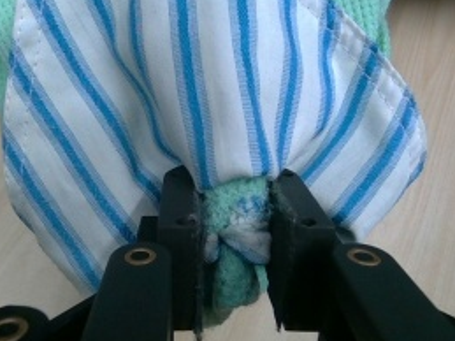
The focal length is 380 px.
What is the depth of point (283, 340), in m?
0.209
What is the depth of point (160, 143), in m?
0.098
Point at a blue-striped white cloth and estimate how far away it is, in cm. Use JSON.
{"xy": [209, 74], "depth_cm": 8.5}
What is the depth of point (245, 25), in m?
0.085
